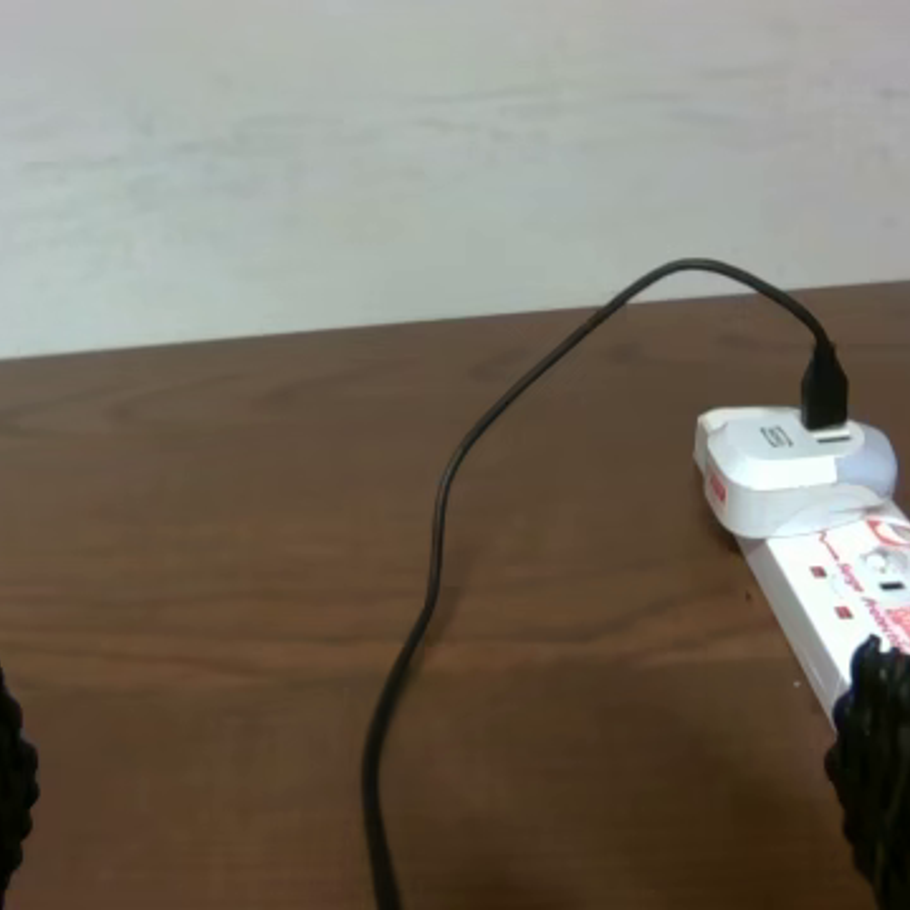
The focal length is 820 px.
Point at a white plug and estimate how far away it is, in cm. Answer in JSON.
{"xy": [797, 479], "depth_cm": 31.7}
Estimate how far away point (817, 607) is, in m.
0.30
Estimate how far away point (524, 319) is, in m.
0.59
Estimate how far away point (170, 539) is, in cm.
41.5
